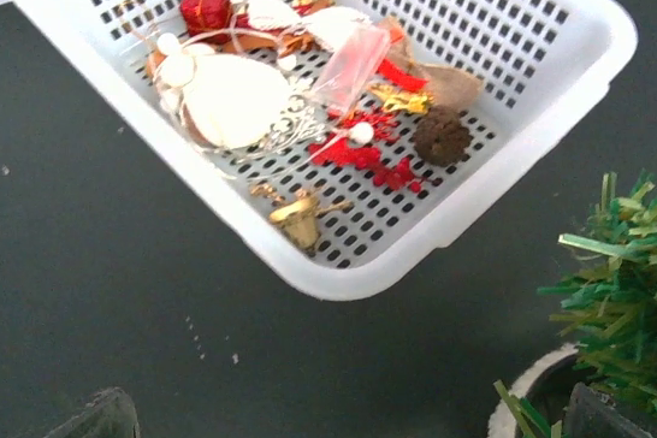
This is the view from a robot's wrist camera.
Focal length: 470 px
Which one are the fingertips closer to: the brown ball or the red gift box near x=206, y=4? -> The brown ball.
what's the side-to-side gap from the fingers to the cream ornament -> 0.087 m to the left, roughly.
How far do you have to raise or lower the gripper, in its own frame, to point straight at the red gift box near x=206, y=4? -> Shift 0.088 m up.
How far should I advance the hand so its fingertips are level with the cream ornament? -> Around 0.278 m forward.
